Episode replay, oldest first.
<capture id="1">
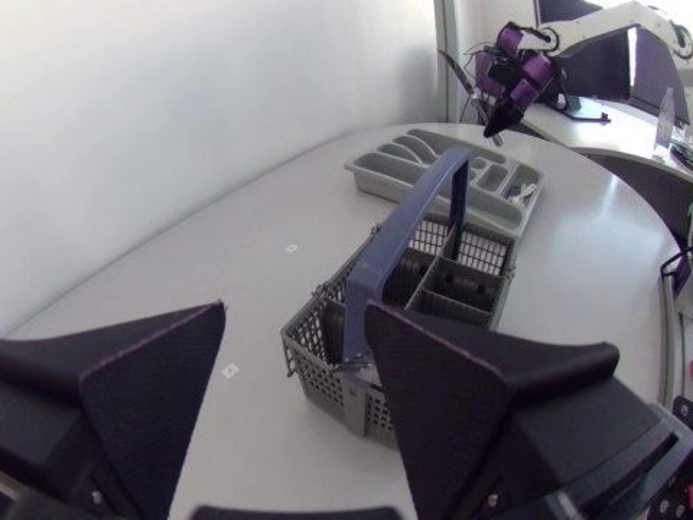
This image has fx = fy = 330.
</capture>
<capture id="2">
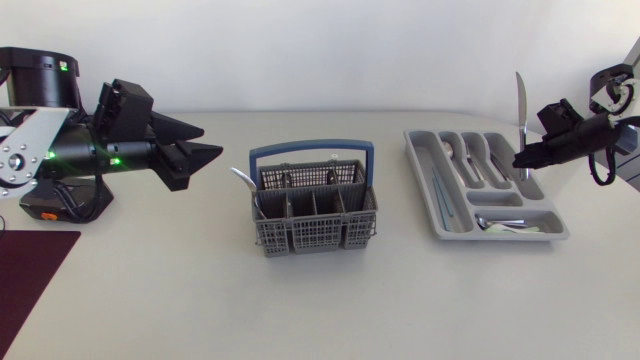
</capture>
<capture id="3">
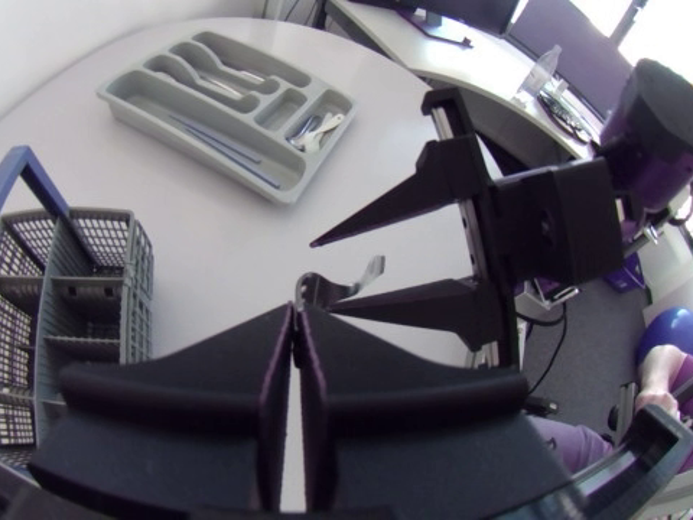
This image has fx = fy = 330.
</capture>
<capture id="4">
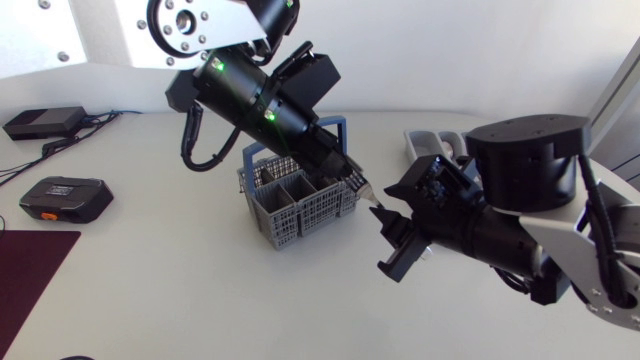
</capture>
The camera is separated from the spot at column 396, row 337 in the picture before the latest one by 16 inches.
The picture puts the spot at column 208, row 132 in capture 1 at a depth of 24 inches.
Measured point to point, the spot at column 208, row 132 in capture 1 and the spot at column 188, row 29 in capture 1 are 9 inches apart.
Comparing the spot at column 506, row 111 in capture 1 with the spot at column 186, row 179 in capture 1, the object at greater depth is the spot at column 186, row 179 in capture 1.
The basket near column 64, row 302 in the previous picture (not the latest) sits 8 inches from the camera.
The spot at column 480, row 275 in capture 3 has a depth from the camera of 6 inches.
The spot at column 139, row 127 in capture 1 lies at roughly 19 inches from the camera.
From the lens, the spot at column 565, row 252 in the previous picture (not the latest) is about 4 inches away.
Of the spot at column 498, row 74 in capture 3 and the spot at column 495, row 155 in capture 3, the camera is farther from the spot at column 495, row 155 in capture 3.
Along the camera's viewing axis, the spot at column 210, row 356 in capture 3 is 2 inches out.
